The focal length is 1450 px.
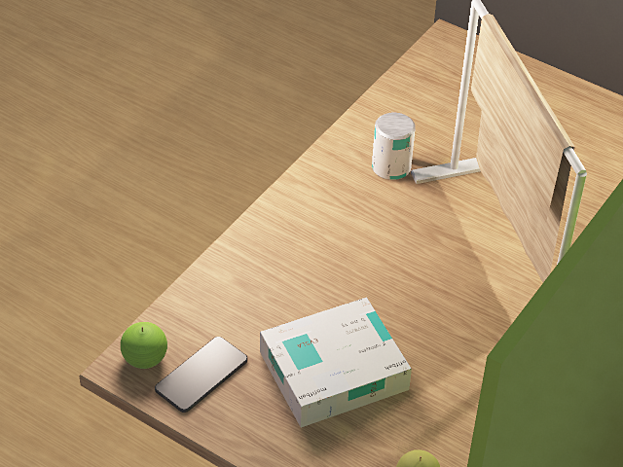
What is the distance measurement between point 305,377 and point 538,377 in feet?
1.660

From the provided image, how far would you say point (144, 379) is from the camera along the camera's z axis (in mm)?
2380

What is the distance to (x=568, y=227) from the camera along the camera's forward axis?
2.244m

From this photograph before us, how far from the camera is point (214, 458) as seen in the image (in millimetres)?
2289

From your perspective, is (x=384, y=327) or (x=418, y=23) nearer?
(x=384, y=327)

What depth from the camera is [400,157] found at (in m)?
2.676

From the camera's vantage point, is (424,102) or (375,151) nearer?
(375,151)

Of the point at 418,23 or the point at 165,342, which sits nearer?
the point at 165,342

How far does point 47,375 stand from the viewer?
10.433 feet

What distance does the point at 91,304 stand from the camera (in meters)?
3.325

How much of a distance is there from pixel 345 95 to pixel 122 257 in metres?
0.802

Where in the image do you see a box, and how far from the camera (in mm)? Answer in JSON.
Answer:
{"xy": [334, 361], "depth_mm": 2346}

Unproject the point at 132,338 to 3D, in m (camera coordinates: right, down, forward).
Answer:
(-0.289, 0.169, 2.353)

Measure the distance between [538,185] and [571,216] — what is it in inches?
4.13

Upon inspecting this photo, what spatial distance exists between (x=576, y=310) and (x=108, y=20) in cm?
239.1

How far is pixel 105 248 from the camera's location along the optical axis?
3446mm

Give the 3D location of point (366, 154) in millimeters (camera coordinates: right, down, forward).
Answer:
(105, -151, 2769)

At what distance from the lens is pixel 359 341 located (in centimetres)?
237.6
